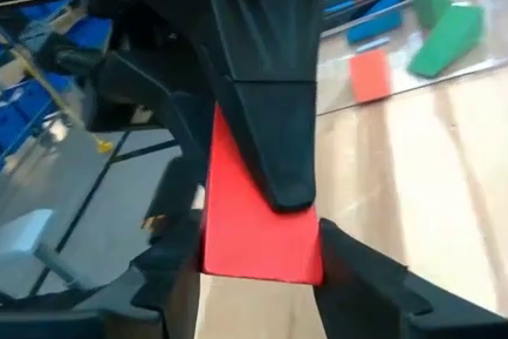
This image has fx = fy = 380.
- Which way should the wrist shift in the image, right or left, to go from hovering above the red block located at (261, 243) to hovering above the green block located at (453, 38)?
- Right.
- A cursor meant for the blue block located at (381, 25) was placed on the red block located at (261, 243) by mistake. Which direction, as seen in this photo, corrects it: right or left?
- Right.
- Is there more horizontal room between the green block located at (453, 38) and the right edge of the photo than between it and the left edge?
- No.
